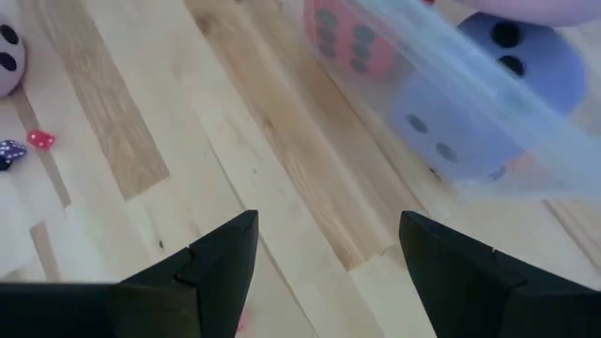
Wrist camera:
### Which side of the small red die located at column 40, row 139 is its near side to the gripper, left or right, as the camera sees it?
right

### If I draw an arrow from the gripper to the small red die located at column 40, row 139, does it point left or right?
left

